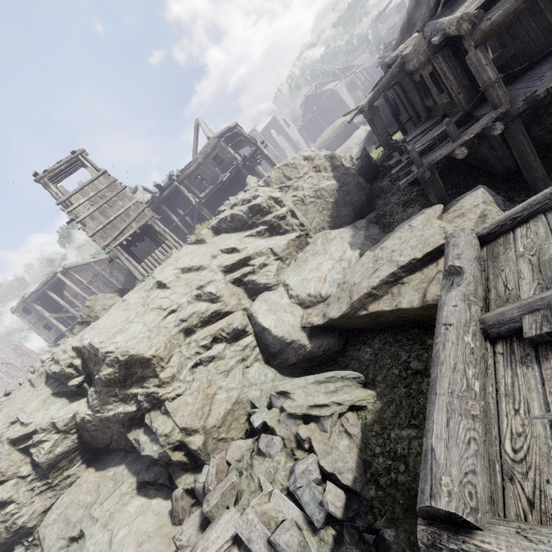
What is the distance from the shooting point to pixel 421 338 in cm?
753

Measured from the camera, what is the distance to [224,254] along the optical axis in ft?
39.3

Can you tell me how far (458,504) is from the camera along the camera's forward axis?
7.16 feet

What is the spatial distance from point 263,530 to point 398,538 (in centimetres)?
258

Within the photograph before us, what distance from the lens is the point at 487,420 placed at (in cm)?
277

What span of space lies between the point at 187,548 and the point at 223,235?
1122 centimetres

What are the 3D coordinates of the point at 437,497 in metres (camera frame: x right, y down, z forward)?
(1.33, 1.83, 2.28)

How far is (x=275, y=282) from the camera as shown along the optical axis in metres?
11.4

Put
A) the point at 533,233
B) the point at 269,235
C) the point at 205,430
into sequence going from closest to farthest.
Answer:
the point at 533,233, the point at 205,430, the point at 269,235

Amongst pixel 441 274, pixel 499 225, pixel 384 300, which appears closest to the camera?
pixel 499 225

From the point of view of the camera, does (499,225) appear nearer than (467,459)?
No

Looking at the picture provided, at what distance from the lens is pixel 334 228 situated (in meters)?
15.9

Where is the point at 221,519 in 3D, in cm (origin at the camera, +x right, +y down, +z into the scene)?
(-123, 549, 622)

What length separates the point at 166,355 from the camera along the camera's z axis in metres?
9.09

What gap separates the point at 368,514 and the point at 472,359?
4.31 metres

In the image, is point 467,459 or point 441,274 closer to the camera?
point 467,459

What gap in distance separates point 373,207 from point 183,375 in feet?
46.0

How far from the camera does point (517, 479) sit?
7.56ft

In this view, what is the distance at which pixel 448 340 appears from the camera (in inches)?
132

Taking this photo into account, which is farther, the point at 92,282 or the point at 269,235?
the point at 92,282

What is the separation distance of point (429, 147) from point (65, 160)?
19.2 metres

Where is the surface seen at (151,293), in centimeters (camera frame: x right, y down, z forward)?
(-498, 71, 1102)

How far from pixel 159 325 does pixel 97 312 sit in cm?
786
